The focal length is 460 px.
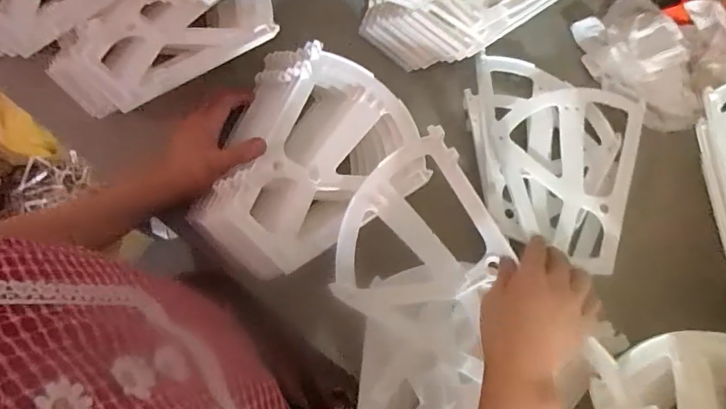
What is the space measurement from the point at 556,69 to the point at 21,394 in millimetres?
700

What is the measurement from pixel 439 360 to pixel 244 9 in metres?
0.453

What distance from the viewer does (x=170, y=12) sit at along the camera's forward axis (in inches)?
21.55

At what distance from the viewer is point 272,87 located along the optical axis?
57.6 cm

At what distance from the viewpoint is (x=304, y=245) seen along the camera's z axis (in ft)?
1.641

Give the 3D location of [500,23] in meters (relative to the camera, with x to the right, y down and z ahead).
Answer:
(0.173, -0.228, 0.574)

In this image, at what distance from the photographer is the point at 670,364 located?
0.471 meters

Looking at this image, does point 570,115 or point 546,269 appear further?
point 570,115

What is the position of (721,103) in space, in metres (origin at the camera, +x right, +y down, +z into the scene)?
(0.434, -0.122, 0.552)

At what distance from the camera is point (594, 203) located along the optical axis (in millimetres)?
572

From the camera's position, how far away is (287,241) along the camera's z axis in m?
0.504

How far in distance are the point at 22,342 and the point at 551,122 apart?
1.935ft

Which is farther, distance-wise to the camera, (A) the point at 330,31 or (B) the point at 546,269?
(A) the point at 330,31

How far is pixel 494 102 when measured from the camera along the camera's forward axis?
598 mm

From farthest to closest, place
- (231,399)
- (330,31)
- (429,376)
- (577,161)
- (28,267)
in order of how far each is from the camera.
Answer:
(330,31)
(577,161)
(429,376)
(231,399)
(28,267)

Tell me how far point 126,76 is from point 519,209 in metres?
0.498

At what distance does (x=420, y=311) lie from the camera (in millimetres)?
471

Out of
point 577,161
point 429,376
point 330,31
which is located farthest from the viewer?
point 330,31

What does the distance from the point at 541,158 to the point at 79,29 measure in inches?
23.51

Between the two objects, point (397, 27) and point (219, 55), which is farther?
point (397, 27)

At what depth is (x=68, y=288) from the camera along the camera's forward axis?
0.943 ft

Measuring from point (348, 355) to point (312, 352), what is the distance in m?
0.044

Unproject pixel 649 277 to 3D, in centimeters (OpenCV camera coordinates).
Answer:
(36.7, 9.4, 58.4)
